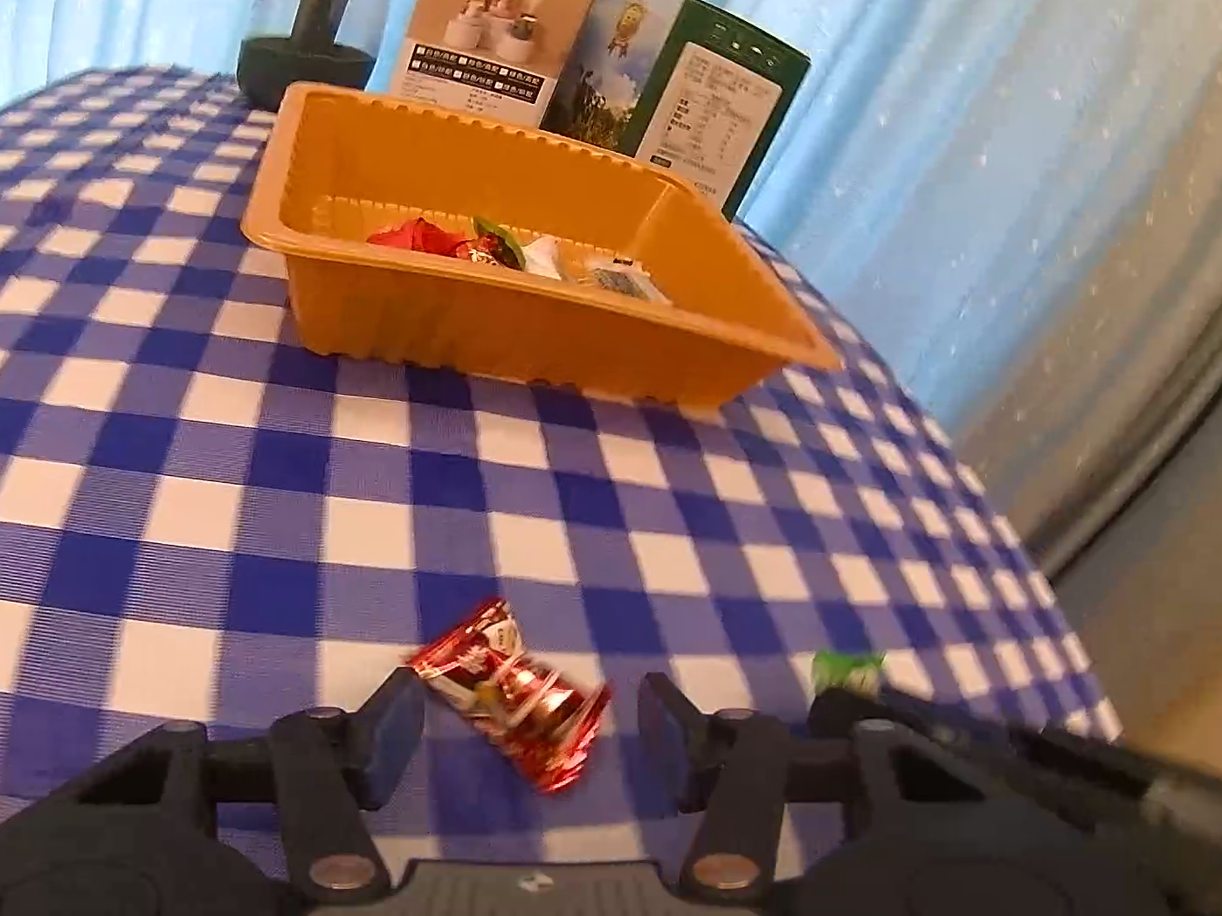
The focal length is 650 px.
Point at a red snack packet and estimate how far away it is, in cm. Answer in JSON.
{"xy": [544, 720], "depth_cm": 16.3}
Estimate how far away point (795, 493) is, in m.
0.32
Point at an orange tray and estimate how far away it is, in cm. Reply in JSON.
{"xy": [350, 164], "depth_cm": 33.5}
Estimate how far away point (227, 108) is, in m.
0.43
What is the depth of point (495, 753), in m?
0.17
